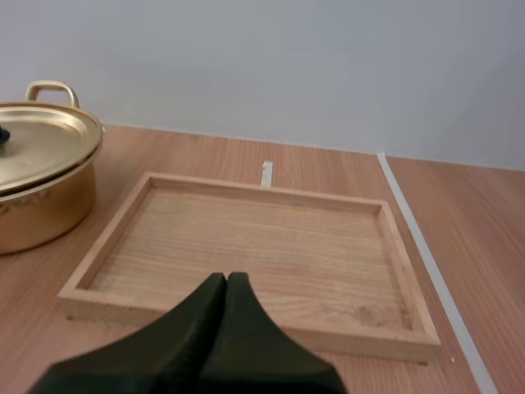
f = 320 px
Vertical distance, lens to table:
0.217 m
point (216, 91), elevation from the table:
0.067 m
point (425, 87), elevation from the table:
0.104 m
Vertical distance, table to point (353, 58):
0.129 m
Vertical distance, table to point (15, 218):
0.044 m
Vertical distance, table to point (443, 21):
0.179 m
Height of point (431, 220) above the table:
0.000 m
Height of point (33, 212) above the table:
0.044 m
